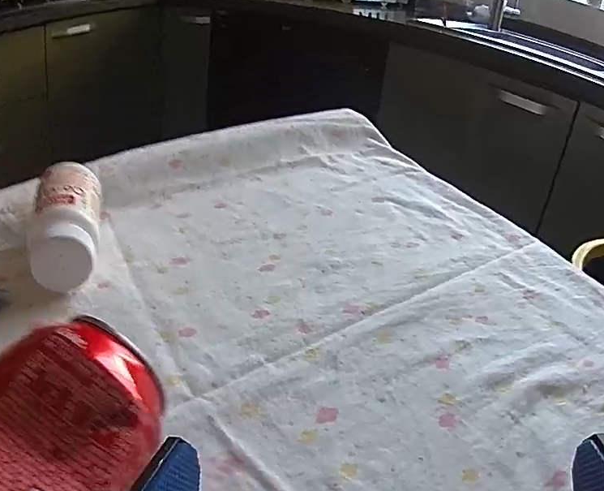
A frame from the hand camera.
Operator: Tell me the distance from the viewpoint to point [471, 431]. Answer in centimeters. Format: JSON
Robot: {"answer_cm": 20.5}
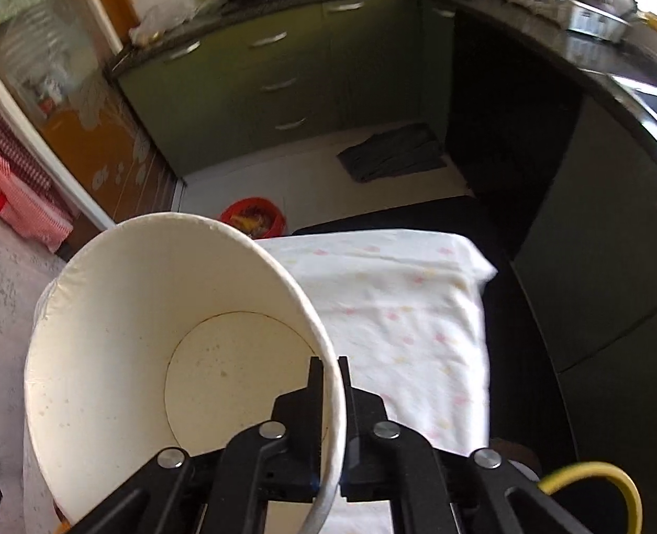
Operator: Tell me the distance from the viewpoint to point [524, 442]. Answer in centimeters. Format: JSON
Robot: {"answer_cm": 69.6}
